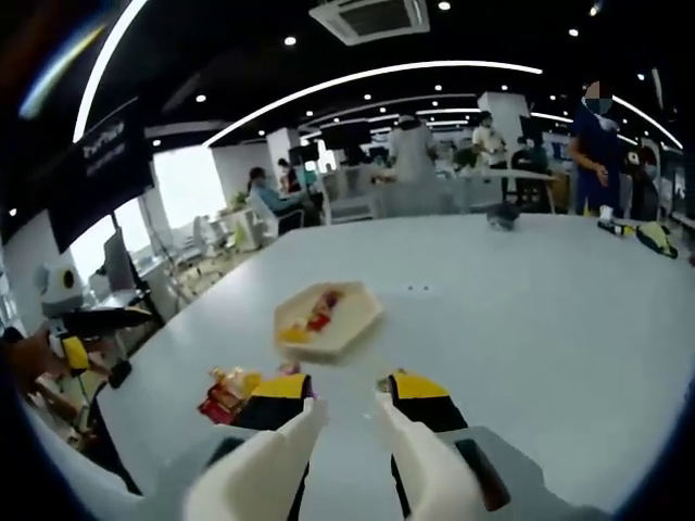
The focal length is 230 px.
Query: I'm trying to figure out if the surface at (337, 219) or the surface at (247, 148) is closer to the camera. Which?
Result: the surface at (337, 219)
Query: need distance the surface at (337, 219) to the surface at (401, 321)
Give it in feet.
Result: 6.1 ft
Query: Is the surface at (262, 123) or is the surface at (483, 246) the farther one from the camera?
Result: the surface at (262, 123)
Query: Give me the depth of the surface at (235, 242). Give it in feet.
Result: 13.0 ft
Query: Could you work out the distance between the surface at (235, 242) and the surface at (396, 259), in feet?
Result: 13.4 ft
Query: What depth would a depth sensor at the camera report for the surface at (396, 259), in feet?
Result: 2.1 ft
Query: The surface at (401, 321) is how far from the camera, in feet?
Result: 1.3 ft
